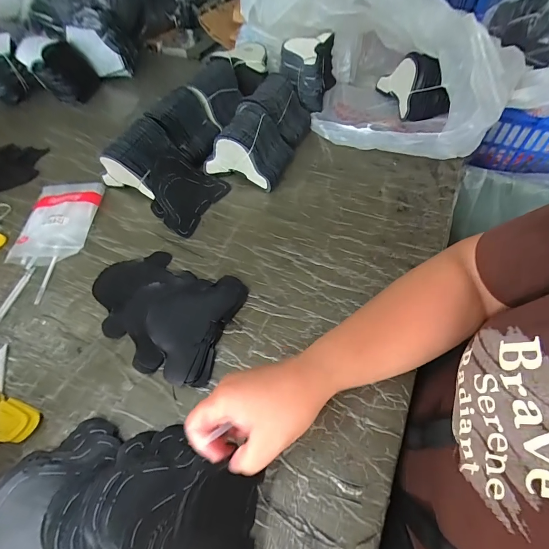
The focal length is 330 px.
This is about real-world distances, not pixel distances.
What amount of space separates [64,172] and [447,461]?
0.741 meters

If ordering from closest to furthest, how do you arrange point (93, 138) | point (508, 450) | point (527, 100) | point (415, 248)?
point (508, 450) < point (415, 248) < point (527, 100) < point (93, 138)

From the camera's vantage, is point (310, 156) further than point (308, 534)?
Yes

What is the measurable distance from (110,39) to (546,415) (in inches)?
38.07

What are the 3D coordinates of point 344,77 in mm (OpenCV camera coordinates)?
(154, -432, 713)

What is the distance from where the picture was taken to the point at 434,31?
562 mm

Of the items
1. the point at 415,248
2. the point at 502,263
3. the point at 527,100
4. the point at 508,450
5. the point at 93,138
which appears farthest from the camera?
the point at 93,138

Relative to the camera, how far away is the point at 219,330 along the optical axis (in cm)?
41.6

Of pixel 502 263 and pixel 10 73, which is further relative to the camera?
pixel 10 73

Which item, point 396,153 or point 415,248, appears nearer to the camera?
point 415,248

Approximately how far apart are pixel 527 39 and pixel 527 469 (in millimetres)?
896

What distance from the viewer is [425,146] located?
54.4 centimetres

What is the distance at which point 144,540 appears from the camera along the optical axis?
0.899 feet

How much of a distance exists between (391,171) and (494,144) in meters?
0.321

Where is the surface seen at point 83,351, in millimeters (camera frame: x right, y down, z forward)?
(-245, 98, 417)

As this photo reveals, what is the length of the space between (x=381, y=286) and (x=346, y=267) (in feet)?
0.179

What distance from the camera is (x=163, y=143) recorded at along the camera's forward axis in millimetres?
550

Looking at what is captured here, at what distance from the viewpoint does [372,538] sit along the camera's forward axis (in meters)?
0.292

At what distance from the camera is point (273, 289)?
455 mm

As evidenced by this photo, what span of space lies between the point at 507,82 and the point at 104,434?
0.793m

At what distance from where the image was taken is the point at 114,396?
0.382 metres

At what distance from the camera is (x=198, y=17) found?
0.831 metres

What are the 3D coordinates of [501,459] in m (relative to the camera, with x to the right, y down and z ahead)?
(0.153, 0.125, 0.220)
